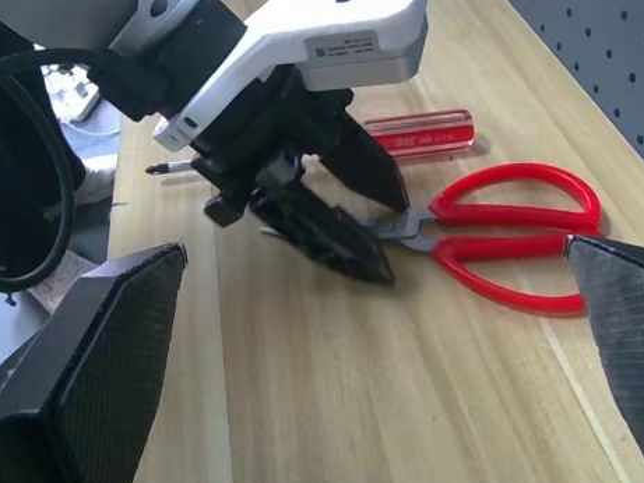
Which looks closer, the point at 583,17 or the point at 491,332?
the point at 491,332

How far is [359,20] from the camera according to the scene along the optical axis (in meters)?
0.17

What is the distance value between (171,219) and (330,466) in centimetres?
14.4

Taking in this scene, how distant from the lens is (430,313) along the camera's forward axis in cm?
23.8

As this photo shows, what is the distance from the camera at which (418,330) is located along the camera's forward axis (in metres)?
0.23

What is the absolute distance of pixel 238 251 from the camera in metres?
0.26

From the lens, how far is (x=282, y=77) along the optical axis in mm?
199

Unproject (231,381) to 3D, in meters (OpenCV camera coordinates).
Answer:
(-0.036, 0.056, 0.224)

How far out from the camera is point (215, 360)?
230mm

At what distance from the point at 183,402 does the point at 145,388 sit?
0.14 meters

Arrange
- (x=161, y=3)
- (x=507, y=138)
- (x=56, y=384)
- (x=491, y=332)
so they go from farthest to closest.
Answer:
(x=507, y=138), (x=491, y=332), (x=161, y=3), (x=56, y=384)

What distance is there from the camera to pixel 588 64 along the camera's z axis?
322 millimetres

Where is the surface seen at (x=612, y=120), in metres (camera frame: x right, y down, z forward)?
(0.167, -0.069, 0.309)

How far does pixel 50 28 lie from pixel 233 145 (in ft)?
0.24

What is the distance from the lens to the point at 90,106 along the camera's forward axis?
1.43m

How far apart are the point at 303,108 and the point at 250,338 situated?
9.9 cm

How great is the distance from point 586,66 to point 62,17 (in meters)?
0.29

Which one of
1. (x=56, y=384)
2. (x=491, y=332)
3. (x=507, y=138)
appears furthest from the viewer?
(x=507, y=138)

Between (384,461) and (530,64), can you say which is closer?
(384,461)

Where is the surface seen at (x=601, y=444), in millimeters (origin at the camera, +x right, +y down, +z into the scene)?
(102, 74, 202)

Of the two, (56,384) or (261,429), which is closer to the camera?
(56,384)

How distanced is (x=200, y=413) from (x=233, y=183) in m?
0.09

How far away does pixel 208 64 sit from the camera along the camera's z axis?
191 mm
